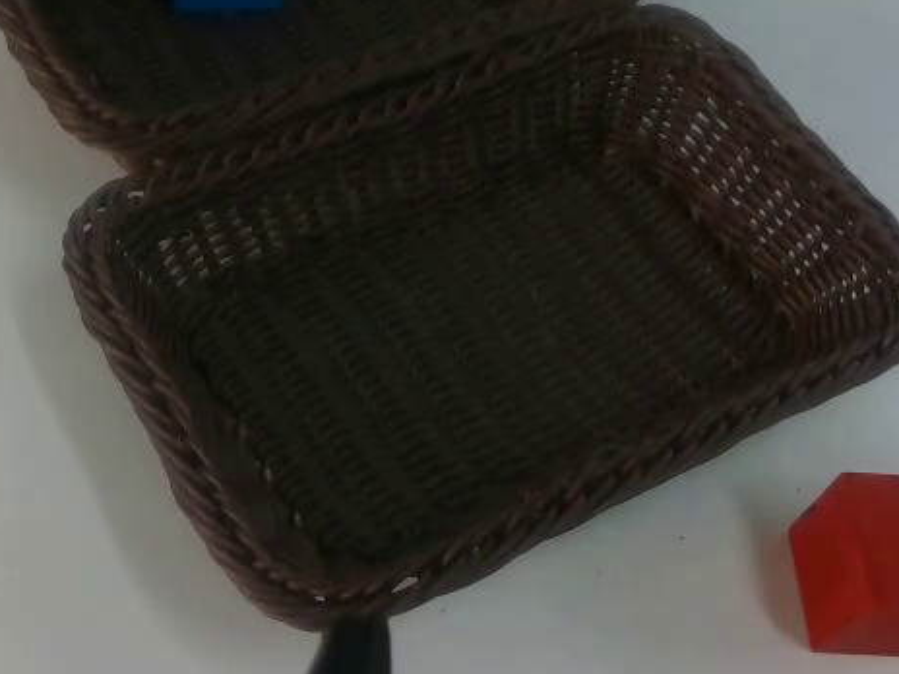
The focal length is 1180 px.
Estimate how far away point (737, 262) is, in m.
0.510
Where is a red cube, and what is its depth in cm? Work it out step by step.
Pixel: (880, 541)
Endpoints: (877, 475), (877, 653)
Size in pixels = 653 - 475 = 178 px
Actual size ≈ 6.5 cm
Depth = focal length × actual size / size in pixels = 1180 × 6.5 / 178 = 43.1 cm
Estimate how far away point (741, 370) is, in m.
0.480
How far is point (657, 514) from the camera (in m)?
0.458
